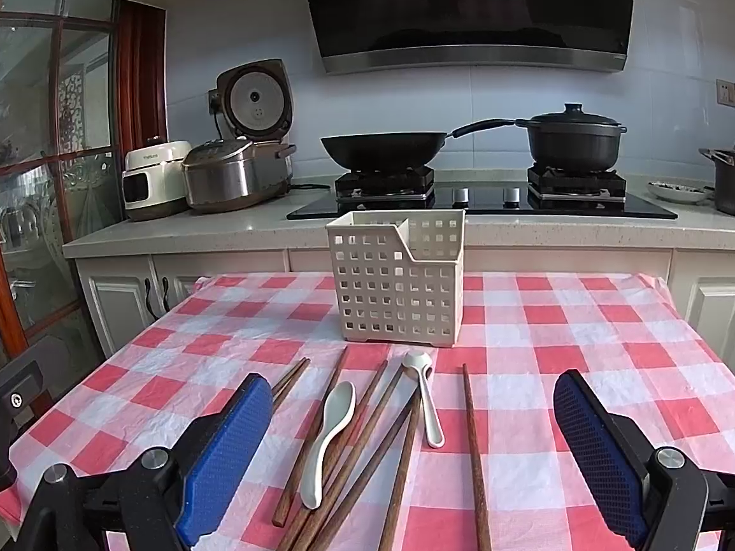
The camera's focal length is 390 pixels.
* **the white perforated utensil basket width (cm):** 14.7
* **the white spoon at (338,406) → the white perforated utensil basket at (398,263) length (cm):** 16.7
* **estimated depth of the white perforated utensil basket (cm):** 42.7
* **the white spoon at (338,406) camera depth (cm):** 34.0
